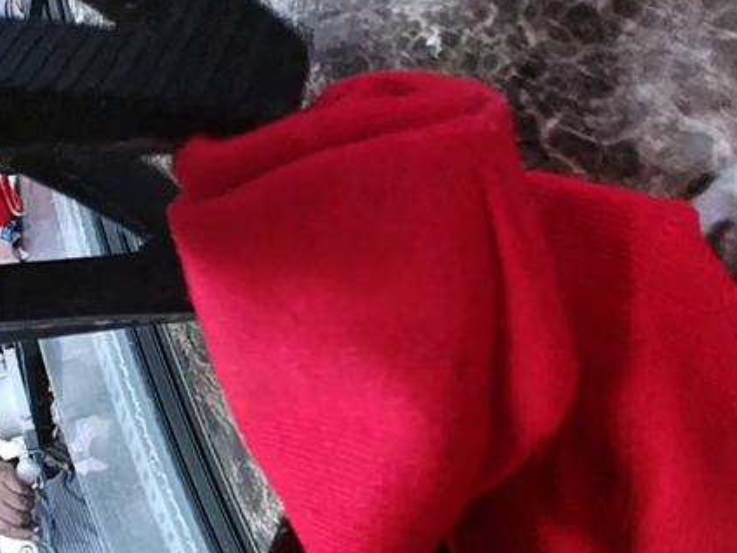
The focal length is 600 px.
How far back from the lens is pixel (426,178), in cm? Approximately 5.0 cm.
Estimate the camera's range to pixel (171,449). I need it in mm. Approximately 231 mm.
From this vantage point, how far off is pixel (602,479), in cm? Approximately 6.1 cm.
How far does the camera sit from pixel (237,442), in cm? Approximately 16.7 cm.
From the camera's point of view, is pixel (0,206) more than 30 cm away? Yes.
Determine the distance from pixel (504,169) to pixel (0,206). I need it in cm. Approximately 62.8 cm.
